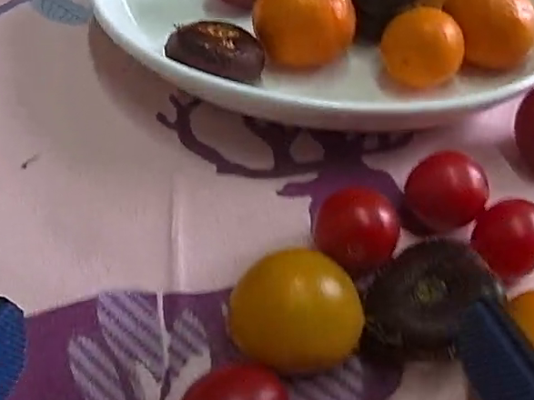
If I put my fingers on the left side of the yellow tomato at (297, 308), from the camera's view, are they between the yellow tomato at (297, 308) and the dark fruit at (427, 299)?
A: no
B: yes
-> A
From the viewpoint of someone looking back toward the camera, is the dark fruit at (427, 299) right of the yellow tomato at (297, 308)?
A: no
B: yes
-> A
